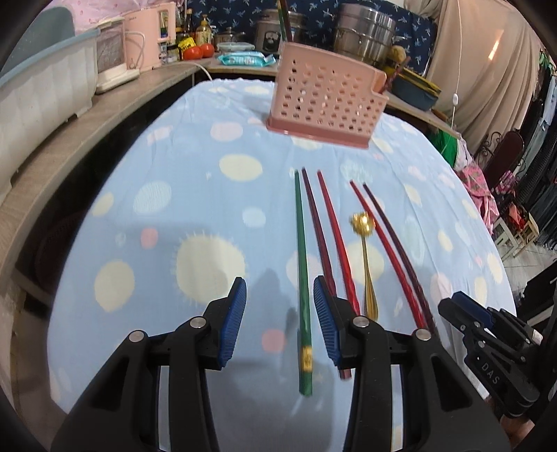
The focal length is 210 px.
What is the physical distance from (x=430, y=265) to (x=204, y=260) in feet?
0.820

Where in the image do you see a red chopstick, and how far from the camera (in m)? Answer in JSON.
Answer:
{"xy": [334, 226], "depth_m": 0.216}

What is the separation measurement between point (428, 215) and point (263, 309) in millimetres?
268

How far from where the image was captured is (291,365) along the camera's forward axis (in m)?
0.133

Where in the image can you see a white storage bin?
(41, 80)

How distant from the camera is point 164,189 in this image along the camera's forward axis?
0.693 ft

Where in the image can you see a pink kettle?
(146, 41)

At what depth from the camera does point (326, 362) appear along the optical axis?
13.7cm

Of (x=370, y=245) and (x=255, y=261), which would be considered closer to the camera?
(x=255, y=261)

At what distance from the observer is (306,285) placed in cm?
17.5

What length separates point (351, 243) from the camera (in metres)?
0.209

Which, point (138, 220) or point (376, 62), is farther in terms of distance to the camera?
point (376, 62)

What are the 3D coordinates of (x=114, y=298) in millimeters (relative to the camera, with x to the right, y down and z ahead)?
(-139, 62, 134)

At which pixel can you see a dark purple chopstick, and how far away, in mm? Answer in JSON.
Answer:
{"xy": [315, 222], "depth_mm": 218}

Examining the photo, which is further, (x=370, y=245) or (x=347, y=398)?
(x=370, y=245)

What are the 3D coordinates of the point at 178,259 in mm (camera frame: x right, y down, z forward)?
(-87, 29, 168)

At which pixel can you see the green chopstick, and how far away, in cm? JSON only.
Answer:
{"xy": [300, 261], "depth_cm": 18.9}

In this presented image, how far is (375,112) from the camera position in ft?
0.962

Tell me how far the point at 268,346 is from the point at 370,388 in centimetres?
11.0

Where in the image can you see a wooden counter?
(70, 138)

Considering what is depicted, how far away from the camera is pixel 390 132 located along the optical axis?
0.433m

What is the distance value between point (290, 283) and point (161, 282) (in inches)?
4.29

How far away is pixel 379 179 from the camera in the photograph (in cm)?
28.7
